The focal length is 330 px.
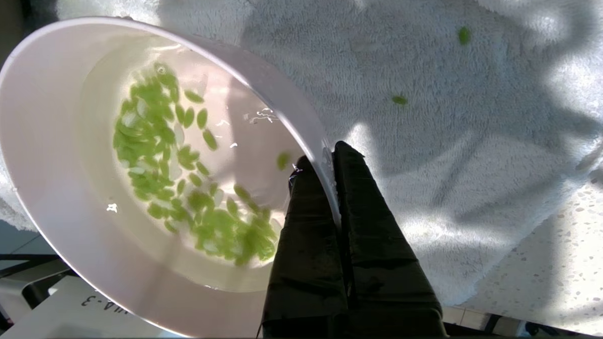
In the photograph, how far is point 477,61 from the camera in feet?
0.51

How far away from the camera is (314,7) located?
16.3cm

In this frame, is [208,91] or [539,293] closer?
[208,91]

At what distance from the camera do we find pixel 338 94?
18.0 centimetres

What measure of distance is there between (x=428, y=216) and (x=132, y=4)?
215 mm

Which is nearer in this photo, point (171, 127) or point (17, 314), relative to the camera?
point (171, 127)

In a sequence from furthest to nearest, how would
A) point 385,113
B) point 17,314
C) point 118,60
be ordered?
point 17,314 → point 385,113 → point 118,60

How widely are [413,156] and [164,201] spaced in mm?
138

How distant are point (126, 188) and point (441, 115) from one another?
17.0 centimetres

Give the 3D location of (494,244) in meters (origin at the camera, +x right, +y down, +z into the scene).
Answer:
(0.115, 0.045, 0.191)

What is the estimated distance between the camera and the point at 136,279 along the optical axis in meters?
0.17

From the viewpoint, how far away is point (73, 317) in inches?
12.97

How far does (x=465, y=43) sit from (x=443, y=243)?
0.383 ft

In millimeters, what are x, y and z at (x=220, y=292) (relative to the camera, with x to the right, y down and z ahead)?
(-42, 64, 172)

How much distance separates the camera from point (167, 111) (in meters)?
0.15

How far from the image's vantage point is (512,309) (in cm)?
22.5

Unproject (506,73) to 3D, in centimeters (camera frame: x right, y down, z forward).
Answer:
(9.7, -4.6, 15.2)

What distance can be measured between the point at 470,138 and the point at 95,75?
181 mm

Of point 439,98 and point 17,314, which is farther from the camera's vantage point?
point 17,314

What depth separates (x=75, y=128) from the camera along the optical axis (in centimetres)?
15.1

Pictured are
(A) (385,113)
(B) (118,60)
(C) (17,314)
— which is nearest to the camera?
(B) (118,60)

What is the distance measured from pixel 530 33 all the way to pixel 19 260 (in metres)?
0.59

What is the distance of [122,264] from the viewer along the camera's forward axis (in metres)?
0.17
